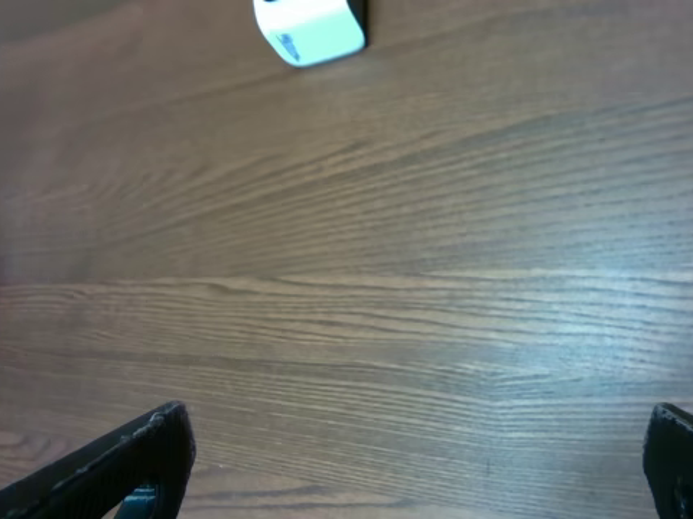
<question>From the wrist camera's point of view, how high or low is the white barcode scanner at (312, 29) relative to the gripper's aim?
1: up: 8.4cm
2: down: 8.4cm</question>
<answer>1: up: 8.4cm</answer>
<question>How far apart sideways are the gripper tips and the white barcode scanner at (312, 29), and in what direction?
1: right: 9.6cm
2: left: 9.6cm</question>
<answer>2: left: 9.6cm</answer>
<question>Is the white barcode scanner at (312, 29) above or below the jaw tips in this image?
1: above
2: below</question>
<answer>1: above</answer>
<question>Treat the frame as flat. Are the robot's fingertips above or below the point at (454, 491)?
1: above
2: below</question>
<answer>1: above</answer>
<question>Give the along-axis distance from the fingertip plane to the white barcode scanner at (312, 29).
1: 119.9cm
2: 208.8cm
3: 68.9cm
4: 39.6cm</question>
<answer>4: 39.6cm</answer>
